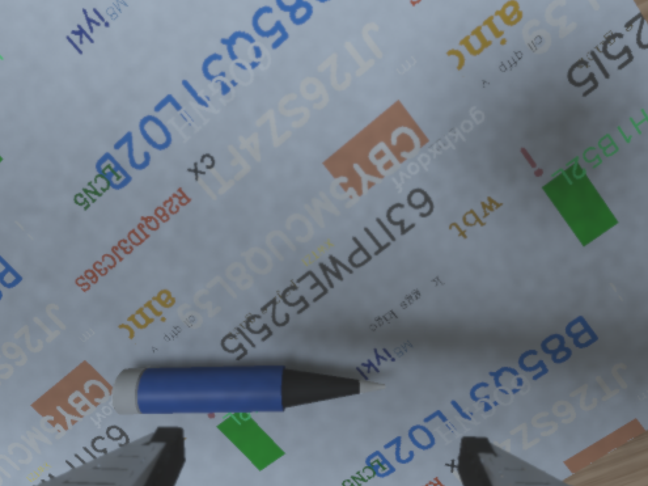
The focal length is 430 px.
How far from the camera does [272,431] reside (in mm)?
176

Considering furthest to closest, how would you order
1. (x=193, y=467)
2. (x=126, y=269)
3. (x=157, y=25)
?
(x=193, y=467)
(x=126, y=269)
(x=157, y=25)

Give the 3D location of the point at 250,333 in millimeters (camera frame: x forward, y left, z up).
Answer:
(166, 28, -35)

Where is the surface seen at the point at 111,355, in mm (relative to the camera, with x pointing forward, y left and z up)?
(170, 83, -44)

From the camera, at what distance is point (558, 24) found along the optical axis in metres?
0.137

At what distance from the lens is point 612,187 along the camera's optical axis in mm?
149

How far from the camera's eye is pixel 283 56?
142 mm

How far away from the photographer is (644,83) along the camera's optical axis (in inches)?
5.54

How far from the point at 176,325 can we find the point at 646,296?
0.572ft

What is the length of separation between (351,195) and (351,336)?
5.3 centimetres

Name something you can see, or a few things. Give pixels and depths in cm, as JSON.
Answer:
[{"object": "marker", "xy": [227, 389], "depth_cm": 15.5}]

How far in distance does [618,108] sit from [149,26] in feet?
0.511

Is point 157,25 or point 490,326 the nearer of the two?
point 157,25

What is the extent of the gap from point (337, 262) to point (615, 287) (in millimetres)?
102

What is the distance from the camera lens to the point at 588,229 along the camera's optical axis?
153mm

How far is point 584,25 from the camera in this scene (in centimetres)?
13.7

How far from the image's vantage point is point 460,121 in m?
0.145
